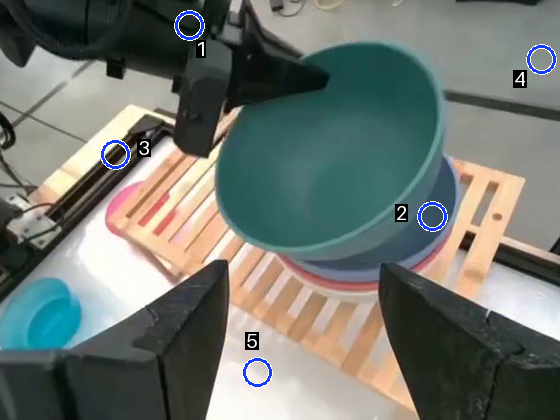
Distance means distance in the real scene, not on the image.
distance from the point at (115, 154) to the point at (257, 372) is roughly 21.8 inches
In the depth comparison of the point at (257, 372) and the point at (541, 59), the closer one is the point at (257, 372).
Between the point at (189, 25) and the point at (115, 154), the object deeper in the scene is the point at (115, 154).
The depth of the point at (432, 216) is 10.5 inches.
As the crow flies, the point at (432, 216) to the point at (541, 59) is 89.9 inches.
